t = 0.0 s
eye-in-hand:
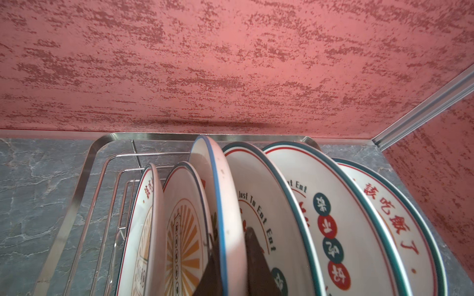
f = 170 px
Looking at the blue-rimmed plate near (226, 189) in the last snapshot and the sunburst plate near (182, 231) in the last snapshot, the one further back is the sunburst plate.
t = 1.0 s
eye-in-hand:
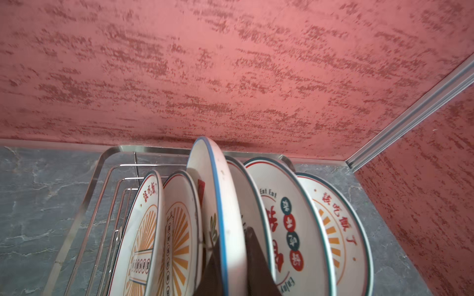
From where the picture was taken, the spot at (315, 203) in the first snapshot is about 15 cm away.
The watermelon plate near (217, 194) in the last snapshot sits 8 cm from the camera.
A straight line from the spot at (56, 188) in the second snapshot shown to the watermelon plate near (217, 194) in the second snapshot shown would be 36 cm long.
